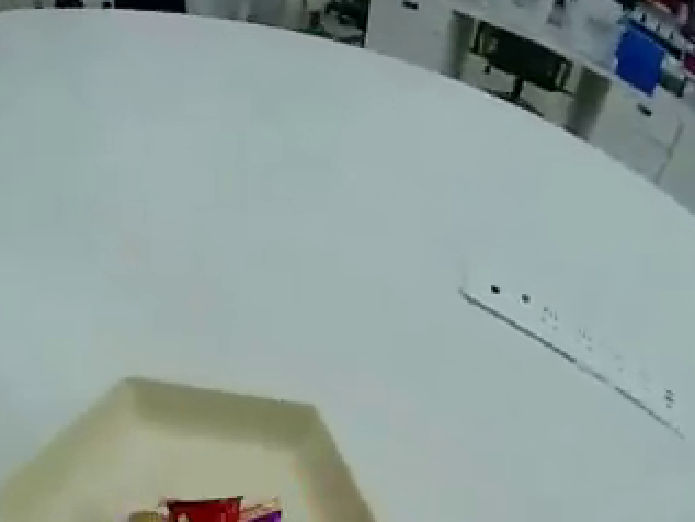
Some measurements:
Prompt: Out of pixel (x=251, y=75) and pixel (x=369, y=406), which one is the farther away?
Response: pixel (x=251, y=75)

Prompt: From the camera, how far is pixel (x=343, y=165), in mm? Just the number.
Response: 519

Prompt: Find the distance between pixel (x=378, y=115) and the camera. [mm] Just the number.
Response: 648

